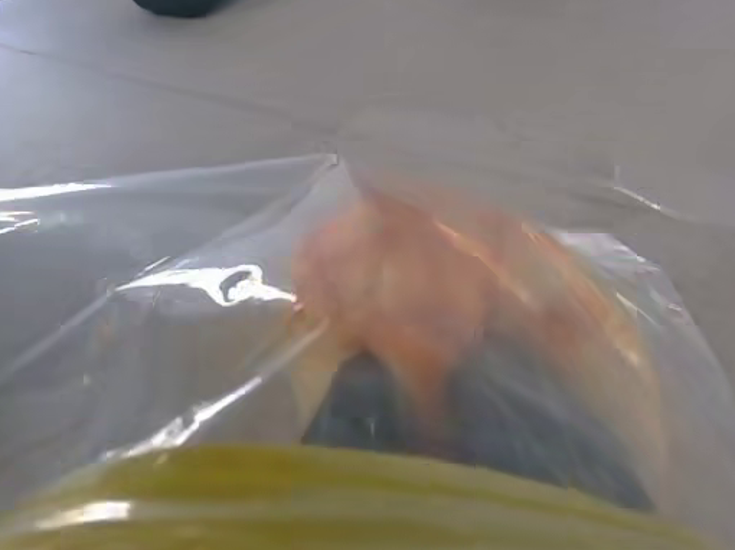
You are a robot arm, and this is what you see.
<question>Distance of the point at (x=466, y=143) from camera < 600 millimetres? (Y/N)</question>
<answer>Y.</answer>
<question>At what distance from the camera does the point at (x=649, y=438) appear, in mm?</question>
<answer>132 millimetres.</answer>
<question>i need the depth for the point at (x=74, y=107)
In mm, please.</question>
<answer>322 millimetres.</answer>
